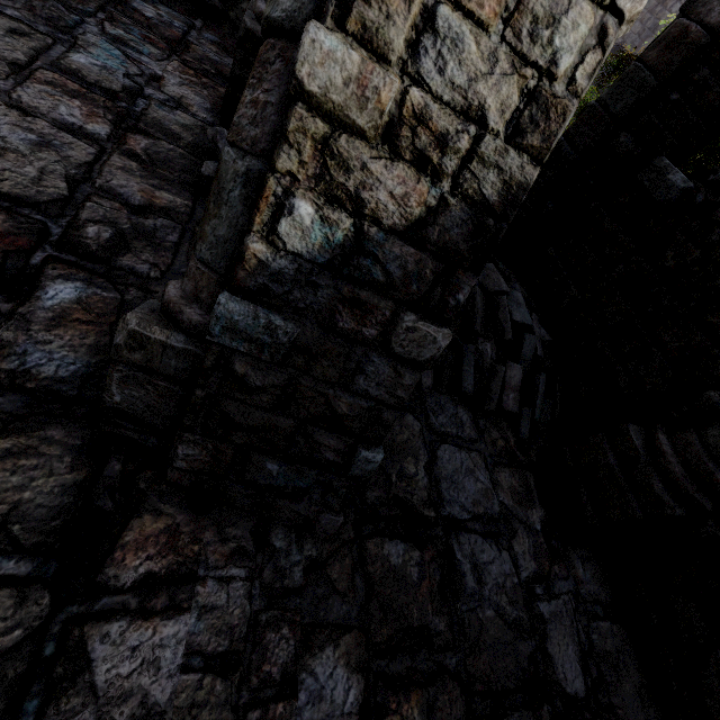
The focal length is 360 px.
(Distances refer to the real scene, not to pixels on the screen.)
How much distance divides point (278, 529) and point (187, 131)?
197 inches

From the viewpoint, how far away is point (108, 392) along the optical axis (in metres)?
2.32

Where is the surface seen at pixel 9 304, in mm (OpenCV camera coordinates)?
(-2493, -396, 2561)

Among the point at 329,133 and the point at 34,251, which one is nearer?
the point at 329,133

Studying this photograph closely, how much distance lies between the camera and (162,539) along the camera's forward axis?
231 centimetres

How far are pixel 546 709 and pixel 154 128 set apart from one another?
7271 mm

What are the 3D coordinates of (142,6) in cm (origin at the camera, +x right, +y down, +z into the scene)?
(-350, -569, 579)

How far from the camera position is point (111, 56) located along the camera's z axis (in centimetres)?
471

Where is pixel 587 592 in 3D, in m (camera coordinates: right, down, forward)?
(2.63, 2.68, 4.15)

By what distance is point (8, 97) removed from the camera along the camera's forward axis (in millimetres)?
3512

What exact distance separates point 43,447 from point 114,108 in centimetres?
411

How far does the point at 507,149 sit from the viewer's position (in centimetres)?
188

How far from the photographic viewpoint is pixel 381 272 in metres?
2.06

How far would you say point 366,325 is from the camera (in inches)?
85.7

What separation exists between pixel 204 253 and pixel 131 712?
2538mm

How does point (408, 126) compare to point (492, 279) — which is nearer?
point (408, 126)

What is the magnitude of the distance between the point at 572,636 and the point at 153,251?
5676 millimetres

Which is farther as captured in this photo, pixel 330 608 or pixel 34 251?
pixel 34 251

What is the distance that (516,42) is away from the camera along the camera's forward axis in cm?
170

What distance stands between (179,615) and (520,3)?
3.68 metres

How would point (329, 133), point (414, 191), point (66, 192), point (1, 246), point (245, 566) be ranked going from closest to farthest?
1. point (329, 133)
2. point (414, 191)
3. point (245, 566)
4. point (1, 246)
5. point (66, 192)

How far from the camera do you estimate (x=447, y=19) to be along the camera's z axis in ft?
5.37

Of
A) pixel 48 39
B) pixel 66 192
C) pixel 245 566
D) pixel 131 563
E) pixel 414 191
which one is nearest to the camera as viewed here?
pixel 414 191
